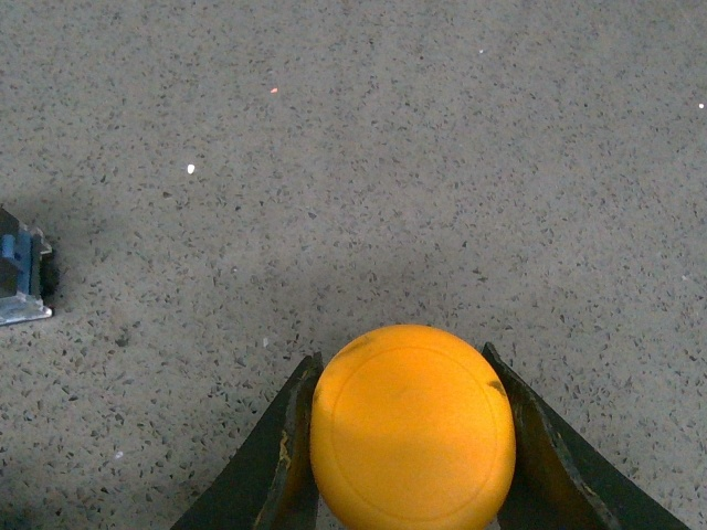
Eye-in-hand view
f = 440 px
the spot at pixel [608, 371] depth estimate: 18.1 centimetres
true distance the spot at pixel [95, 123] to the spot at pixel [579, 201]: 23.3 centimetres
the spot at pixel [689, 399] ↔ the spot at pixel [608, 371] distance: 3.5 centimetres
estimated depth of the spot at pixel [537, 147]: 22.9 centimetres
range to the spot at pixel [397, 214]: 20.1 centimetres
